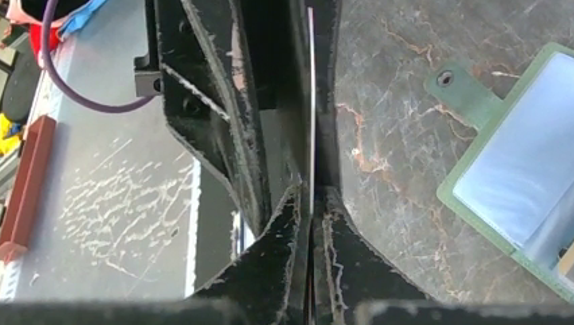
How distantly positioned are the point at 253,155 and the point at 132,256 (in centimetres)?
41.1

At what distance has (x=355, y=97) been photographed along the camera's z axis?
0.411 m

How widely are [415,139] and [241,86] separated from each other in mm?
209

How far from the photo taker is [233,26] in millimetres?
173

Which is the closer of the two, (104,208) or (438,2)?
(438,2)

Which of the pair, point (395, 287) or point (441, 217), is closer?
point (395, 287)

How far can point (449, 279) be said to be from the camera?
304 mm

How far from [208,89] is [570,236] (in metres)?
0.171

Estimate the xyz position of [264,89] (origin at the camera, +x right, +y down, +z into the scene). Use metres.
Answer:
(-0.008, -0.026, 0.206)

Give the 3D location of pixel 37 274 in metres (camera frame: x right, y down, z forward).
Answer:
(-0.285, 0.127, 0.688)

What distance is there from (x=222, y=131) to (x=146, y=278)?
0.350 meters

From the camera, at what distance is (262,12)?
0.201 m

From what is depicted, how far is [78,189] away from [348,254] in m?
0.647

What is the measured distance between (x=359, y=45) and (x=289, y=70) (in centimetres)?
25.0

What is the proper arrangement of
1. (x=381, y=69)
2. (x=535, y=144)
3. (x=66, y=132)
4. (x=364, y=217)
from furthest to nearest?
(x=66, y=132) → (x=381, y=69) → (x=364, y=217) → (x=535, y=144)

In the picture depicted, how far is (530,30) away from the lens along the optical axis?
323 millimetres

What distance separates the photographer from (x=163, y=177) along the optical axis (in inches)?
22.02

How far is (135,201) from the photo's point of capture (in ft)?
1.910

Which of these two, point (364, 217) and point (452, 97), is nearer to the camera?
point (452, 97)

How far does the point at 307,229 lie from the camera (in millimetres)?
113

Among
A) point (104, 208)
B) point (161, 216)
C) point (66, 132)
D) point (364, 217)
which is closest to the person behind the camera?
point (364, 217)

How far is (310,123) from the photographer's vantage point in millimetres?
174

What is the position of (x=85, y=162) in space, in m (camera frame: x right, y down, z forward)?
(-0.240, -0.001, 0.712)
